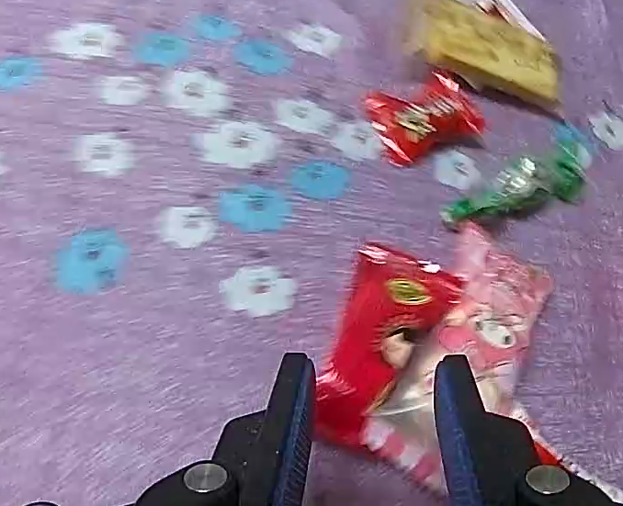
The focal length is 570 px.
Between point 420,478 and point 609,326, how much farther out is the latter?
Point 609,326 is 4.3 cm farther back.
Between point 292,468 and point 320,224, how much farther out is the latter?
Point 320,224 is 10.3 cm farther back.
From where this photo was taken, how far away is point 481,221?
The camera is 20.6 cm from point 481,221.
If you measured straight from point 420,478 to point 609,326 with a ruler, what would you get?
About 10.2 cm apart.
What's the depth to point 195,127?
Point 195,127 sits about 20.0 cm away.
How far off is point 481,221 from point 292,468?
Roughly 14.2 cm in a straight line.
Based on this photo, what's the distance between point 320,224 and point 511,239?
About 7.5 cm, straight-line.
